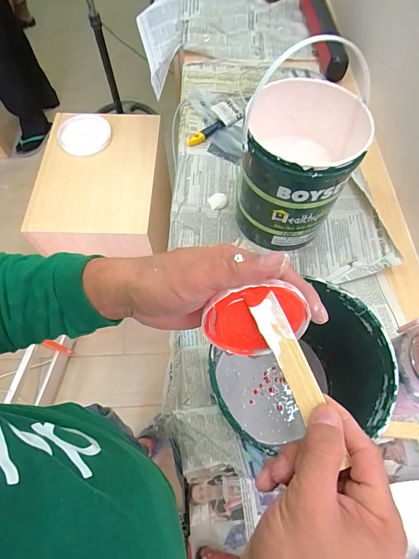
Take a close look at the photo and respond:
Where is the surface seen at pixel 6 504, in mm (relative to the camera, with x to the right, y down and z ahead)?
(-115, 127, 188)

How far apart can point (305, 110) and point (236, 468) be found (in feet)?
1.76

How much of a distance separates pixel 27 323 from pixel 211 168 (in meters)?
0.51

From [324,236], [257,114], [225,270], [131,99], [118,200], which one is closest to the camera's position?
[225,270]

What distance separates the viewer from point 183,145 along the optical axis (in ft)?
2.34

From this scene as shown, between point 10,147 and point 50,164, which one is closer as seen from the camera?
point 50,164

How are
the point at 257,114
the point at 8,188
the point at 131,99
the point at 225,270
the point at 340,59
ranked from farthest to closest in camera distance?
1. the point at 131,99
2. the point at 8,188
3. the point at 340,59
4. the point at 257,114
5. the point at 225,270

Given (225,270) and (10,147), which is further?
(10,147)

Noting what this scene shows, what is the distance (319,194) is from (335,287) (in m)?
0.18

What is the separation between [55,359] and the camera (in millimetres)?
1341

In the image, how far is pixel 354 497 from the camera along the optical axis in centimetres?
20.4

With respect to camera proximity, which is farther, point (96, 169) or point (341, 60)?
point (96, 169)

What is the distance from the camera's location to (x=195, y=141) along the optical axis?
2.339ft

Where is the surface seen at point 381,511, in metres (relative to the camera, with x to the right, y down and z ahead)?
(0.101, 0.136, 0.195)

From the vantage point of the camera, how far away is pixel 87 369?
1.35m

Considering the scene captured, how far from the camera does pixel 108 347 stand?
4.545 ft

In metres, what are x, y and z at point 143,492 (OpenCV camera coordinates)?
(-0.059, 0.190, 0.295)

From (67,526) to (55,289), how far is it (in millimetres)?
163

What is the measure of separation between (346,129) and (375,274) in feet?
0.80

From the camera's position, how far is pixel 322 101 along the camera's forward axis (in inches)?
19.92

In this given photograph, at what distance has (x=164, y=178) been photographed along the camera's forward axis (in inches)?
79.23

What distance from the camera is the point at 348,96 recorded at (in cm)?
49.3

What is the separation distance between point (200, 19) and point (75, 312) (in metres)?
1.02
